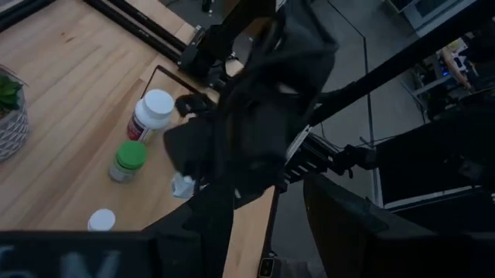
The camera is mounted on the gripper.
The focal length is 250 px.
[request] Which is safer from a crop that removes the bottom part of the photo, the potted green plant at column 14, row 127 or the white cap at column 102, row 219?
[reply] the potted green plant
[request] Suppose the white cap at column 102, row 219 is moved to where the potted green plant at column 14, row 127 now sits. Which way does it go in the image, left or right?
[reply] left
[request] Suppose a tracker confused the two and placed the potted green plant at column 14, row 127 at the white cap at column 102, row 219's location. In the image, is its error toward the left or right?
[reply] right
